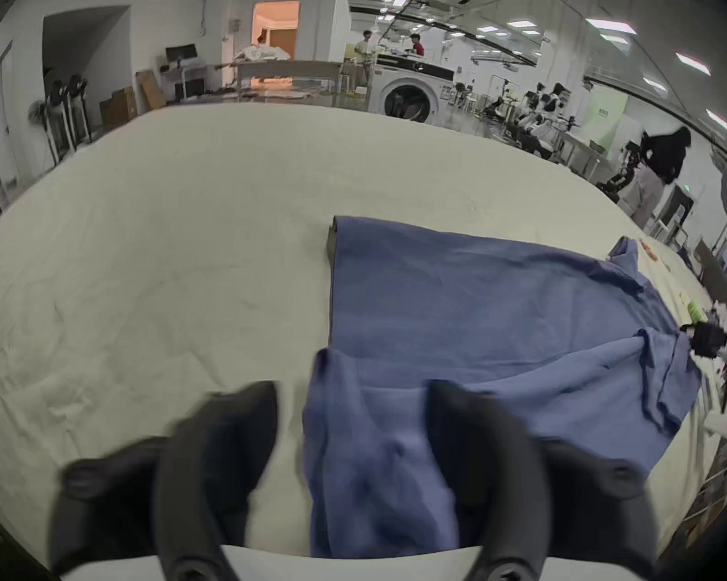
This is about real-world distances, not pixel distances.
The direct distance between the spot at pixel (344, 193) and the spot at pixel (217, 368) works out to 24.5 centimeters.
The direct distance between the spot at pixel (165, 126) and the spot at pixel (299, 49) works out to 644.7 centimeters.
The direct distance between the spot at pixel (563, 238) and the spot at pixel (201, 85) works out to 644.3 centimeters.
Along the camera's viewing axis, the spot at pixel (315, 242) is 23.6 centimeters out.
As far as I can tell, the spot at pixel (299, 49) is 413.2 centimeters from the camera.
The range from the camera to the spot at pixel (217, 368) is 14.4 centimeters.
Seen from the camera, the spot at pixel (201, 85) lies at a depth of 351.5 centimeters.
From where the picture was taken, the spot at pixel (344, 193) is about 30.4 centimeters away.
